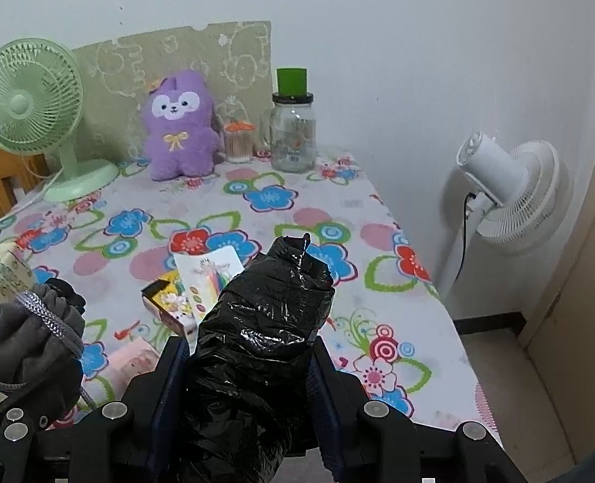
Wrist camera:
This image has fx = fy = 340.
The range from the camera to the small yellow carton at <168, 299> is 0.296m.
The range from the camera to the spot at pixel <146, 475> is 0.055m.
The range from the camera to the white fan at <515, 188> is 0.607m.
The range from the camera to the spot at pixel <43, 195> is 0.533m.
The range from the camera to the spot at pixel <399, 42> is 0.611m.
The range from the camera to the spot at pixel <374, 241> is 0.430m.
The camera sees the spot at pixel <243, 119> at a depth of 0.676m.
Seen from the camera, the spot at pixel <164, 159> lies at a depth of 0.557m.
